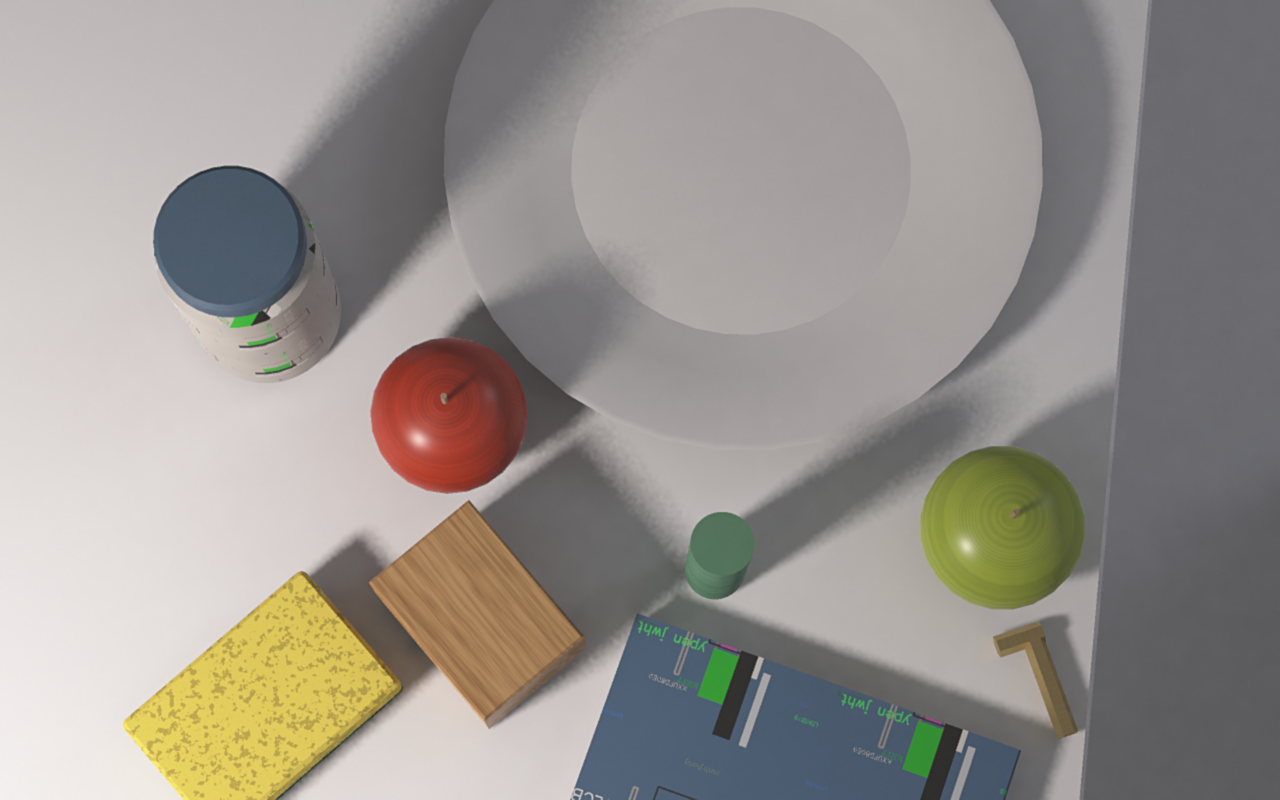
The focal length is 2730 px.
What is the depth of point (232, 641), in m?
1.127
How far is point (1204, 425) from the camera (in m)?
2.075
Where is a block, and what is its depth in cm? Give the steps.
Location: (479, 614)
Edges: (419, 541), (539, 686)
Apparent size = √((539 − 419)² + (686 − 541)²) = 188 px
Physical size ≈ 7.7 cm
Distance = focal length × physical size ÷ apparent size = 2730 × 7.7 ÷ 188 = 111.8 cm
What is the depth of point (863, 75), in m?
1.202
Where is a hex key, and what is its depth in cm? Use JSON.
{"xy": [1042, 672], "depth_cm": 114.7}
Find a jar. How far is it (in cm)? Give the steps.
Location: (247, 273)
Edges: (177, 309), (317, 239)
Apparent size = √((317 − 177)² + (309 − 239)²) = 157 px
Physical size ≈ 6.1 cm
Distance = focal length × physical size ÷ apparent size = 2730 × 6.1 ÷ 157 = 106.1 cm
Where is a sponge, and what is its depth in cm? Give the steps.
Location: (264, 700)
Edges: (171, 785), (354, 628)
Apparent size = √((354 − 171)² + (785 − 628)²) = 241 px
Physical size ≈ 9.8 cm
Distance = focal length × physical size ÷ apparent size = 2730 × 9.8 ÷ 241 = 111.0 cm
